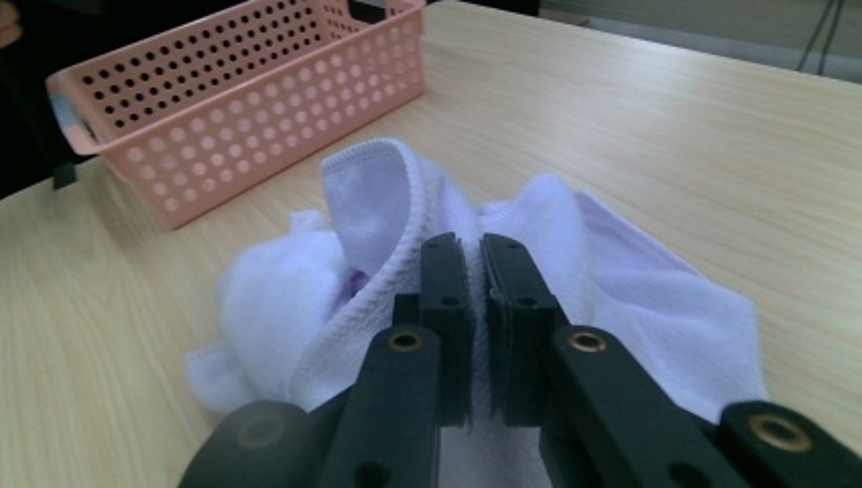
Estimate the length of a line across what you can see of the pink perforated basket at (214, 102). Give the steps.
True size ≈ 27.2 cm
Edges: (103, 154), (419, 38)
Size in pixels = sqrt((419 - 103)^2 + (154 - 38)^2) = 337 px
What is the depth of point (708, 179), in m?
0.298
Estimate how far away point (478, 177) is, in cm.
33.6
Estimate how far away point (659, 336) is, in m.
0.204
